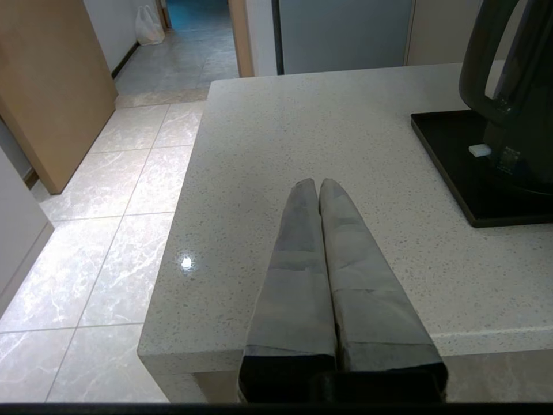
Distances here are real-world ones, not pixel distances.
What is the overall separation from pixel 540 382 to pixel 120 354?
1331 mm

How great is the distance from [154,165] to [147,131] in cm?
47.1

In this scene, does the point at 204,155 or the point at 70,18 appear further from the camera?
the point at 70,18

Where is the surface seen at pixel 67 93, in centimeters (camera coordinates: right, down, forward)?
(-121.0, -66.3, 219.2)

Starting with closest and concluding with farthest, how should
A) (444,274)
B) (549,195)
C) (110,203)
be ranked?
(444,274), (549,195), (110,203)

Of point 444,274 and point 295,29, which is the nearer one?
point 444,274

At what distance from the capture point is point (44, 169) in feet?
6.240

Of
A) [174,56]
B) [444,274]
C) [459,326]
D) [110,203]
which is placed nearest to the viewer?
[459,326]

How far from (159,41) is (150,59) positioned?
0.519 meters

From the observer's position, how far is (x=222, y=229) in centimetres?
44.9

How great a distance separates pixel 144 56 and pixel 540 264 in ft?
13.261

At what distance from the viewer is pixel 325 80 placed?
0.751 metres

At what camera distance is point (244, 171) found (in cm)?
53.7

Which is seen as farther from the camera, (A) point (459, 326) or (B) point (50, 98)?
(B) point (50, 98)

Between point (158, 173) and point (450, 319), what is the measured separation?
199.7 cm

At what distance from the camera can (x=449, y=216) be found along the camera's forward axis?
436 millimetres

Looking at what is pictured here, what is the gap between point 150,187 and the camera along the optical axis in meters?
2.021

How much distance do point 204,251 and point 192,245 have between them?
0.019 metres

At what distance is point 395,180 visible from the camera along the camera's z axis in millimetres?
494

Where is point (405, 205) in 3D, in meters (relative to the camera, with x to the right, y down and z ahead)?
(0.158, -0.002, 0.456)

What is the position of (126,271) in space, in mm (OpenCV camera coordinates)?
(-624, 268, 1567)

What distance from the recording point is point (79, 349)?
131.8cm

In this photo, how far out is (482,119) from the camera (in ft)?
1.881
